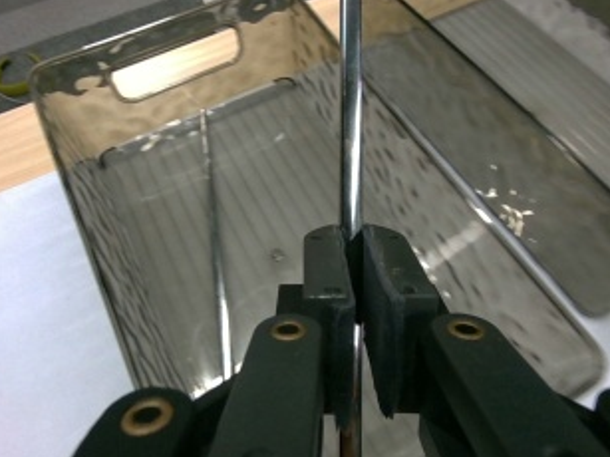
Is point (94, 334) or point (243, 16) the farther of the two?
point (243, 16)

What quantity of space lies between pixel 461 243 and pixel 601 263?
7.0 cm

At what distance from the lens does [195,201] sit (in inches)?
10.82

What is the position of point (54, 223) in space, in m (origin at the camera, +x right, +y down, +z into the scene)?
(-0.158, -0.003, 0.276)

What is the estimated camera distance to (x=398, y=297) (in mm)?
74

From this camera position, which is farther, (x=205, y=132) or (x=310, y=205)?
(x=205, y=132)

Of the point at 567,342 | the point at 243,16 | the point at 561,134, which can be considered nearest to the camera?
the point at 567,342

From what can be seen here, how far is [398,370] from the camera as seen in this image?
7.4 cm

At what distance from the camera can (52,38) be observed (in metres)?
1.45

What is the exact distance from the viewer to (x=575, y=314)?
0.24 metres

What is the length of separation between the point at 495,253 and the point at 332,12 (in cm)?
26.8

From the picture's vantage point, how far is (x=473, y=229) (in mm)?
189

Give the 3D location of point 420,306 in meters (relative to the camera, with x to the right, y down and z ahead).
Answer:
(0.020, 0.014, 0.074)

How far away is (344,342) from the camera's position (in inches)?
2.98

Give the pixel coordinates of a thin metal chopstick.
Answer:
(350, 102)

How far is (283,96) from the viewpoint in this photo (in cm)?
31.4

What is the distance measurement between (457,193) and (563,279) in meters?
0.10

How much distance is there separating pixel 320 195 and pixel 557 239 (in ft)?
0.45
